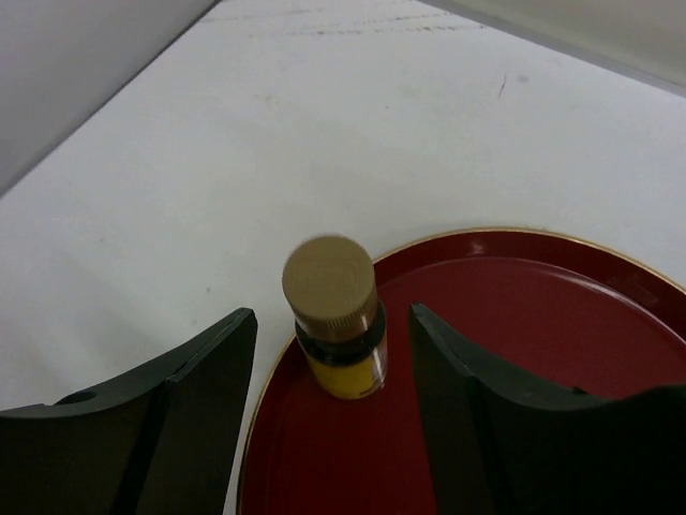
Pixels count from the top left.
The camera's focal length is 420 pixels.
Operator: How much distance separates the camera from the slim yellow bottle located at [334, 322]? Answer in a sentence.
Robot: In this image, the depth of the slim yellow bottle located at [334, 322] is roughly 12.3 cm.
Operator: What's the distance from my viewpoint to the round red tray located at [536, 322]? Answer in a sentence.
Robot: In camera coordinates, the round red tray located at [536, 322] has a depth of 26.8 cm.
Operator: From the camera, how far is pixel [215, 186]? Tell me briefly.
Robot: Pixel [215, 186] is at a depth of 33.1 cm.
Operator: Tell me the distance between the camera and pixel [289, 370]. Tell me briefly.
Robot: Pixel [289, 370] is at a depth of 25.0 cm.
Operator: Based on this photo, what's the distance between the round red tray located at [536, 322] and pixel [215, 186]? Answer in a sentence.
Robot: The round red tray located at [536, 322] and pixel [215, 186] are 25.2 cm apart.
